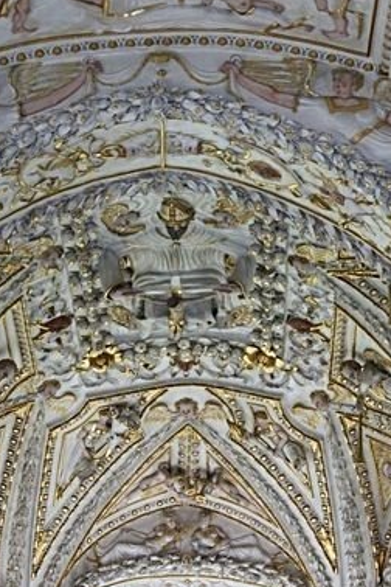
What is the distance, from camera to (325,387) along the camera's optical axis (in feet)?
64.2

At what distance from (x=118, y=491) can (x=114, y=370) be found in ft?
5.87

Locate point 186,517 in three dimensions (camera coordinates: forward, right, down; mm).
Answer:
(21322, -87, 2286)

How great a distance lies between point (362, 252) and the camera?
1706 cm

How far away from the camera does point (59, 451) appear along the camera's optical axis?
2040cm

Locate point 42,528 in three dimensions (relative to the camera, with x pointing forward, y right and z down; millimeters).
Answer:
(20609, -1507, 2317)

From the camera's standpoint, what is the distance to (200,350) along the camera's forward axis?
63.7ft

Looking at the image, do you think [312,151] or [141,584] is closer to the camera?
[312,151]

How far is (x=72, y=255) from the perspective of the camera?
17.9 meters

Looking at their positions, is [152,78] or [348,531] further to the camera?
[348,531]

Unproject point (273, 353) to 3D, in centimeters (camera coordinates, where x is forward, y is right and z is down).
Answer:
(1930, 72, 55)

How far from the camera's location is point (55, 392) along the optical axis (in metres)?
19.7

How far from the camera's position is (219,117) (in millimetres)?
16027

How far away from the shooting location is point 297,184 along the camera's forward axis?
1664 cm

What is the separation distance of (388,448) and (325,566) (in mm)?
1435

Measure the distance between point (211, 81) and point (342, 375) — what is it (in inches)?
166

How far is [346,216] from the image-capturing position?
16725 millimetres

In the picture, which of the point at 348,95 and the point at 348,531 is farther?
the point at 348,531

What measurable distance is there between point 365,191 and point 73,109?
2308 millimetres

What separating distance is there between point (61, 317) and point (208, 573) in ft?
12.0

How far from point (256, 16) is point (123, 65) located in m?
1.15
